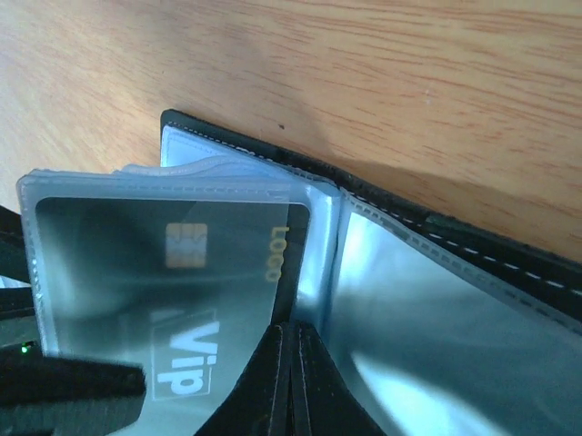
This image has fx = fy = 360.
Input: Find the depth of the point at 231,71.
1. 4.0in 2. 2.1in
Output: 1
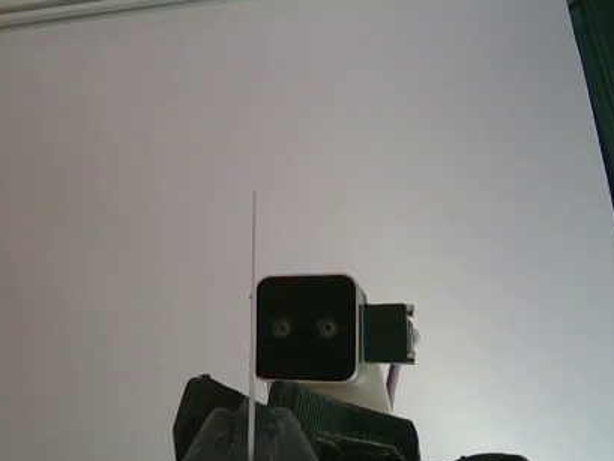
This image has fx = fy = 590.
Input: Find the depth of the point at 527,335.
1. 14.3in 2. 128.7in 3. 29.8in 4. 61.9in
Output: 3
